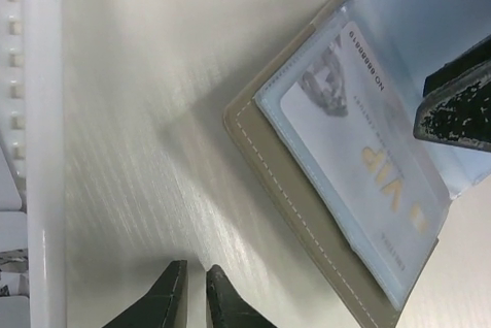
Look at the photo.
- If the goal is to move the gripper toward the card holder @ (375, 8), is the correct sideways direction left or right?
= right
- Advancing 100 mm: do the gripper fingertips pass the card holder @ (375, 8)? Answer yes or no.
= Yes
